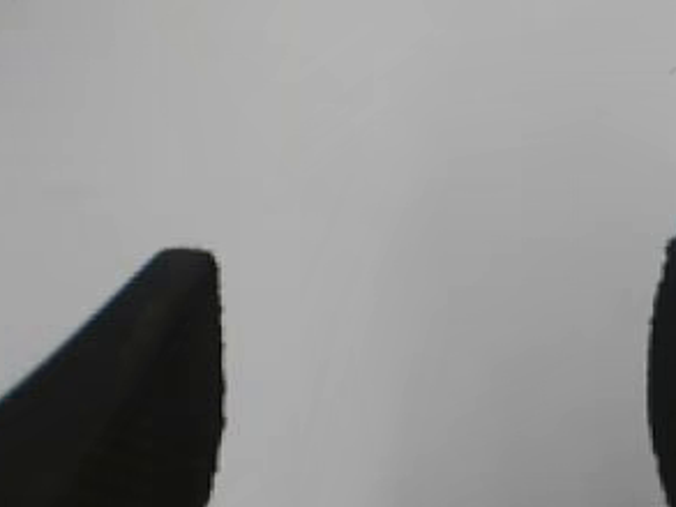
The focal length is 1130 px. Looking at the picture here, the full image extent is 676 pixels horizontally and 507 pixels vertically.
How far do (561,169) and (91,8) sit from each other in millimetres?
177

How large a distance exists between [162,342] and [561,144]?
0.856ft

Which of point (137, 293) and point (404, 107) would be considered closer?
point (137, 293)

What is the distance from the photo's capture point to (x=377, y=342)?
33.0 centimetres

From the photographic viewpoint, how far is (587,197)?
0.34 metres

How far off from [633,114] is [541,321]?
7.3cm

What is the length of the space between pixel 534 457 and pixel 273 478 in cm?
7.0

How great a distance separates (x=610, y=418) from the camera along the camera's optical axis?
0.31 metres

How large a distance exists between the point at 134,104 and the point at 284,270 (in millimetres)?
84

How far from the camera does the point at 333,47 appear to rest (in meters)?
0.38

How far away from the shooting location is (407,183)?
34.9 cm

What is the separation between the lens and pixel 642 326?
1.034 ft

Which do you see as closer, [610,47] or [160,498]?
[160,498]

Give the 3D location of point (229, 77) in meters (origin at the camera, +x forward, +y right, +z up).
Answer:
(0.381, -0.037, 0.059)

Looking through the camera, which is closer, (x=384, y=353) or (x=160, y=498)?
(x=160, y=498)

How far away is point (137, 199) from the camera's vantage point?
14.47 inches

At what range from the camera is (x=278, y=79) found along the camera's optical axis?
377 millimetres

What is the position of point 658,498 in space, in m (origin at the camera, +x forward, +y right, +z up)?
(0.296, 0.082, -0.063)

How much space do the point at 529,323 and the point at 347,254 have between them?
0.06 metres

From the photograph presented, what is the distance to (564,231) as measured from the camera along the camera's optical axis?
33.3cm

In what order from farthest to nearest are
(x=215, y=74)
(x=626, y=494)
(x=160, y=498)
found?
(x=215, y=74) > (x=626, y=494) > (x=160, y=498)

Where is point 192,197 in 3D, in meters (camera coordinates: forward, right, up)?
(0.364, -0.046, 0.018)

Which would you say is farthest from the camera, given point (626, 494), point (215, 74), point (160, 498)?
point (215, 74)
